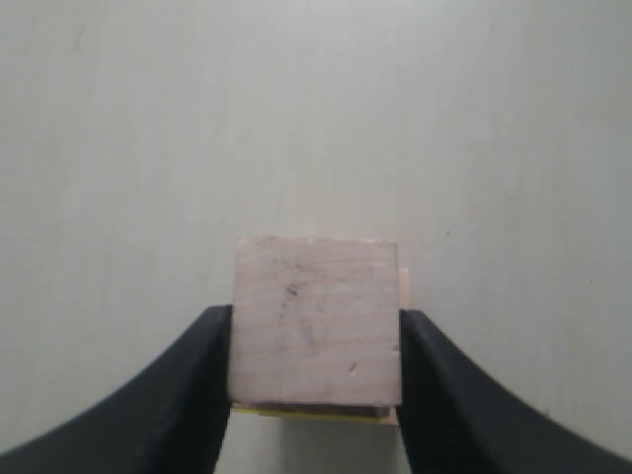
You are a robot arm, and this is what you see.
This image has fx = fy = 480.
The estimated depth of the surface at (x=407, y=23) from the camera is 0.413 meters.
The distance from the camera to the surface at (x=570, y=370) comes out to 0.320 meters.
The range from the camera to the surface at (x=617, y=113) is 0.370 meters.
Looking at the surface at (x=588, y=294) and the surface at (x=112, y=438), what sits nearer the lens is the surface at (x=112, y=438).
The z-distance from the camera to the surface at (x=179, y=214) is 0.381 meters.
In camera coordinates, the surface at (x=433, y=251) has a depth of 0.353 meters.
